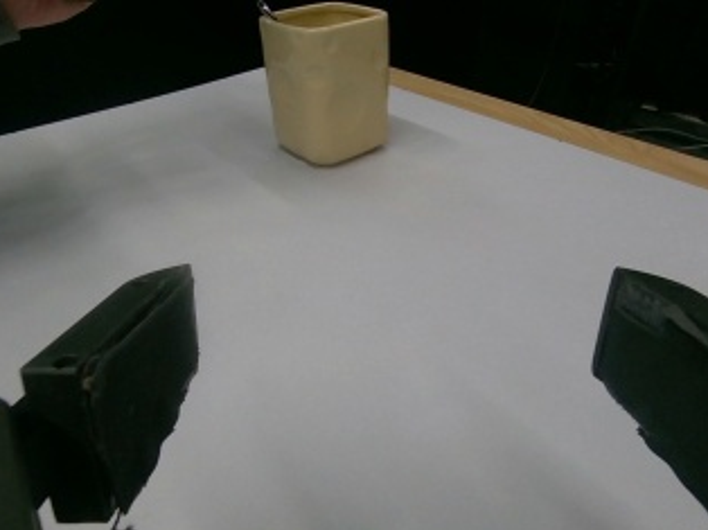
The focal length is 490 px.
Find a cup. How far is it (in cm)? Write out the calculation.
Location: (325, 86)
Edge pixels: (267, 83), (388, 83)
Size in pixels = 388 − 267 = 121 px
True size ≈ 9.9 cm
Depth = focal length × true size ÷ size in pixels = 490 × 9.9 ÷ 121 = 40.1 cm
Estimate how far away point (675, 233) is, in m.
0.319
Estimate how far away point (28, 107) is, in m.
0.595
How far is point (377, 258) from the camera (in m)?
0.314
